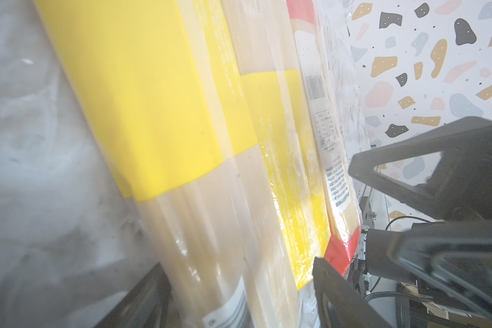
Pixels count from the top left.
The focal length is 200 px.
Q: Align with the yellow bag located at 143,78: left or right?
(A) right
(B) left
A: (B) left
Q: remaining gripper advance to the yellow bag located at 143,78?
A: 0.4 inches
